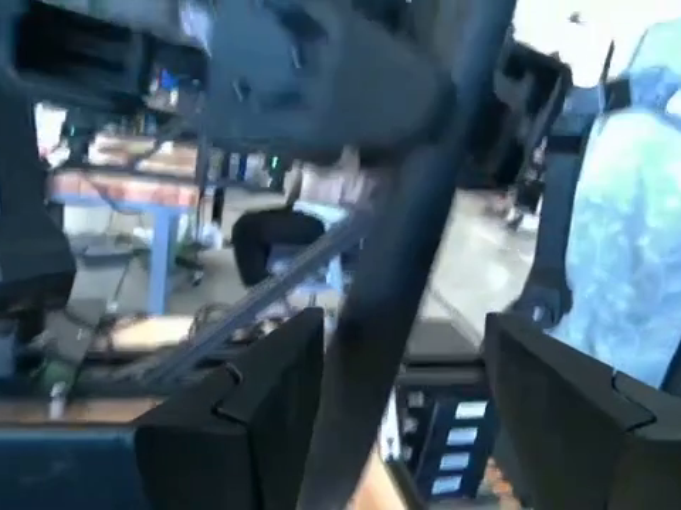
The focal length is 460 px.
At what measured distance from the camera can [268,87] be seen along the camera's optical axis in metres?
0.133

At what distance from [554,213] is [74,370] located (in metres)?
0.581

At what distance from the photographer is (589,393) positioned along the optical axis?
6.5cm

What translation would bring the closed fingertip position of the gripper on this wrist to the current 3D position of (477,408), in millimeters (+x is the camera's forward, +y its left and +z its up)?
(510, -172, -191)

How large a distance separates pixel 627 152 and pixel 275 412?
2346 millimetres

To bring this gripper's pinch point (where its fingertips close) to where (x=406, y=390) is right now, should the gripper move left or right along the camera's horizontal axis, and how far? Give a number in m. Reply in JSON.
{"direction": "right", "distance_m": 0.071}

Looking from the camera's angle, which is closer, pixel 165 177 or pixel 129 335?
pixel 129 335

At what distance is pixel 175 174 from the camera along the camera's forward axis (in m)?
1.680

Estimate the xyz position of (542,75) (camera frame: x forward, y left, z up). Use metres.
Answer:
(0.191, -0.086, 0.076)

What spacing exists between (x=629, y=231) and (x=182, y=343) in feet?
6.806

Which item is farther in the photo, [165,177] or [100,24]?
[165,177]

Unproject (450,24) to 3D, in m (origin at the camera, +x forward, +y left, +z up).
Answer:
(0.100, -0.024, 0.051)

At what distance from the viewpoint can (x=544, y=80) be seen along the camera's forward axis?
192 millimetres

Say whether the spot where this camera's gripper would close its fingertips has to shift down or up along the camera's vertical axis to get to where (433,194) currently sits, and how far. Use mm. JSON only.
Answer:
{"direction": "up", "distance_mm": 34}

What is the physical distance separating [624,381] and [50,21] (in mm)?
166

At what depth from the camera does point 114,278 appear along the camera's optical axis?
2418 mm

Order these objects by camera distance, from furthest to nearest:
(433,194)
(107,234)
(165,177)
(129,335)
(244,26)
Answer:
(107,234)
(165,177)
(129,335)
(244,26)
(433,194)

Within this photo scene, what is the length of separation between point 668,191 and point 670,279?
0.363m

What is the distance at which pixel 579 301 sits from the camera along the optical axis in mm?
2183

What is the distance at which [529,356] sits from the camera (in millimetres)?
81

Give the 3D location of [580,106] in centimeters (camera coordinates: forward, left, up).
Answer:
(49.9, -26.9, 16.6)

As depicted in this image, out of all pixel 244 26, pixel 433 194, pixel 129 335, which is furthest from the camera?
pixel 129 335

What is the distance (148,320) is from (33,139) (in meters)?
0.284

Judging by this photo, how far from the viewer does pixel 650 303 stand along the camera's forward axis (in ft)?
6.169

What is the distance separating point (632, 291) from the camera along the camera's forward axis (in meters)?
1.949

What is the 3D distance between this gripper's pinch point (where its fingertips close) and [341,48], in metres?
0.072

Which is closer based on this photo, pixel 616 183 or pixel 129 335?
pixel 129 335
